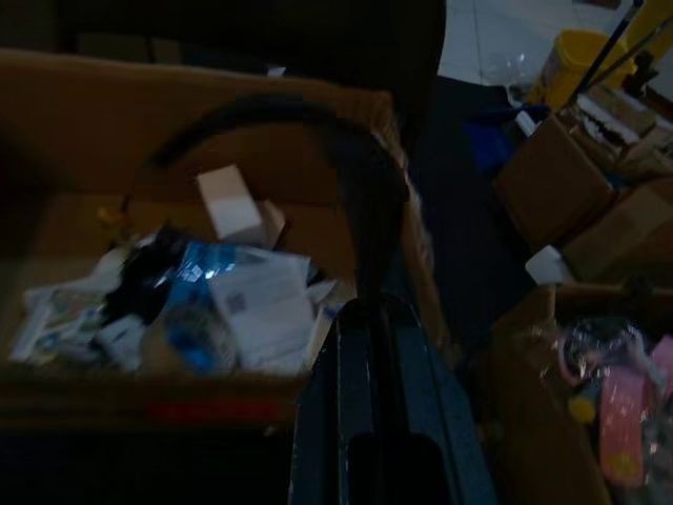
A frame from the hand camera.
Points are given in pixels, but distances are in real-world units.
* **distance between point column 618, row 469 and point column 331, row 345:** 49.4 centimetres
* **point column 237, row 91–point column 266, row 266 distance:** 16.9 centimetres
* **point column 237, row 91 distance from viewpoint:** 40.5 centimetres
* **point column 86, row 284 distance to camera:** 40.7 centimetres
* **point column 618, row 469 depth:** 42.9 centimetres
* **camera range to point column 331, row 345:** 8.3 centimetres
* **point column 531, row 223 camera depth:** 97.3 centimetres
